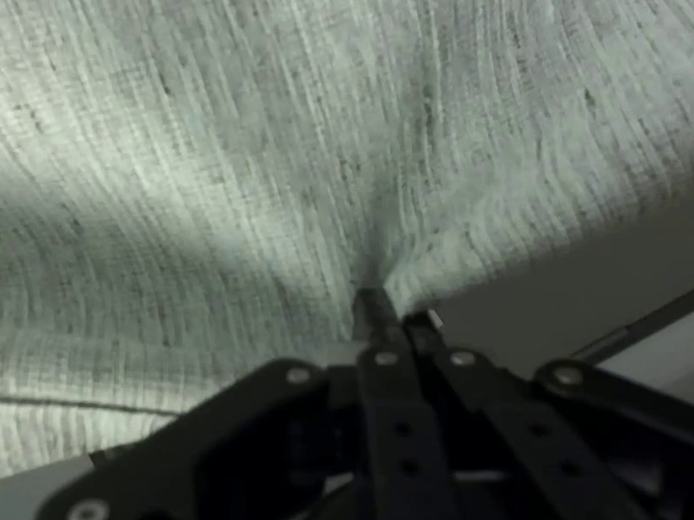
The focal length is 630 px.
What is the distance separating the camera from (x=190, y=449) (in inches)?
3.83

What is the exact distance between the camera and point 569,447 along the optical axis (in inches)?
3.89

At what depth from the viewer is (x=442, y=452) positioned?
9.6cm

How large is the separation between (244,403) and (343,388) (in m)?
0.02

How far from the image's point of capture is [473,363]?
13.1 cm

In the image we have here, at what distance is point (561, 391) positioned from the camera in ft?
0.40

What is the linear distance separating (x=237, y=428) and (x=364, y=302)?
65mm

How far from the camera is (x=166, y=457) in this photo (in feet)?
0.31

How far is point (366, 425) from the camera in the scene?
3.96 inches

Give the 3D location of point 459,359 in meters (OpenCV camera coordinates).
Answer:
(0.022, 0.020, 0.132)

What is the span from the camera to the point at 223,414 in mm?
107

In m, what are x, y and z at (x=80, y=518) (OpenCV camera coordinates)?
(-0.036, 0.035, 0.082)

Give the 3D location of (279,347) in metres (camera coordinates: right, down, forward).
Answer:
(-0.020, 0.026, 0.183)

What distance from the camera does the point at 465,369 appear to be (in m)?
0.13
